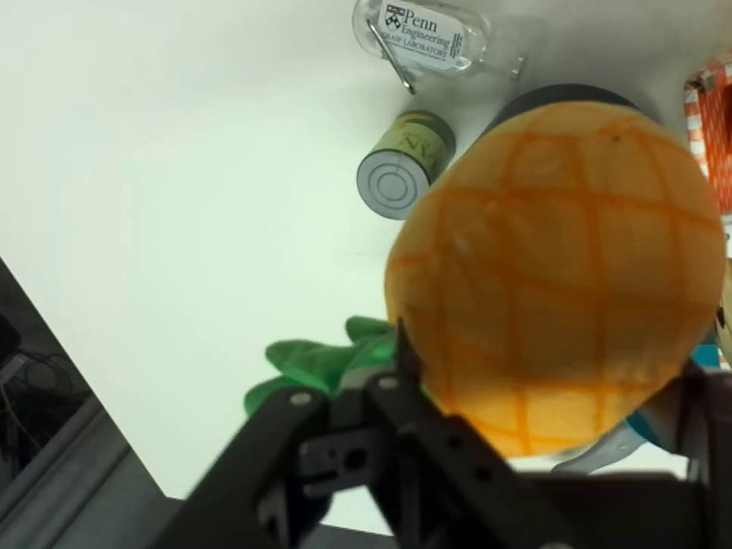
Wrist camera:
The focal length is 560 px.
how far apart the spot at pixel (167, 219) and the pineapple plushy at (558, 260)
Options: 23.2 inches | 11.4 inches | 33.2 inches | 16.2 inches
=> 16.2 inches
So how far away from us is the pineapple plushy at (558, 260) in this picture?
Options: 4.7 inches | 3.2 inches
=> 4.7 inches
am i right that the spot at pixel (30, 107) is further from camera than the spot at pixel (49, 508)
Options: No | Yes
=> No
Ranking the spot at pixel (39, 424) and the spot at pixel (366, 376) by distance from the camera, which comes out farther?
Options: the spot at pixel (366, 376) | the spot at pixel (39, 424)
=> the spot at pixel (39, 424)
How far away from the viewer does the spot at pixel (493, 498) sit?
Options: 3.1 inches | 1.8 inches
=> 3.1 inches
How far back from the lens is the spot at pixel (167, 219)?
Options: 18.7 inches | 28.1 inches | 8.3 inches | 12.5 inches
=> 18.7 inches
